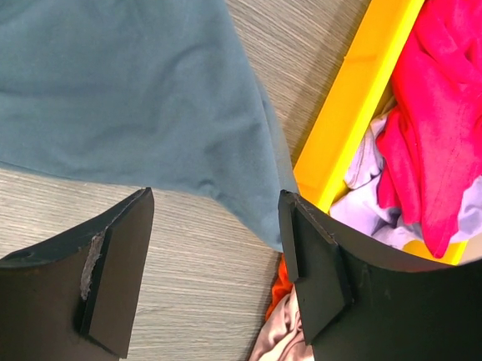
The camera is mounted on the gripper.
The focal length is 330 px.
whats the distance gripper tips -> the cloth @ (432, 144)
Something like 9.9 inches.
Work out how far left or right the yellow tray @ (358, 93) is from the claw.
4.4 inches right or so.
Moving forward 2.1 inches along where it's aimed, does the hand stay short of the yellow tray? Return a boolean.
True
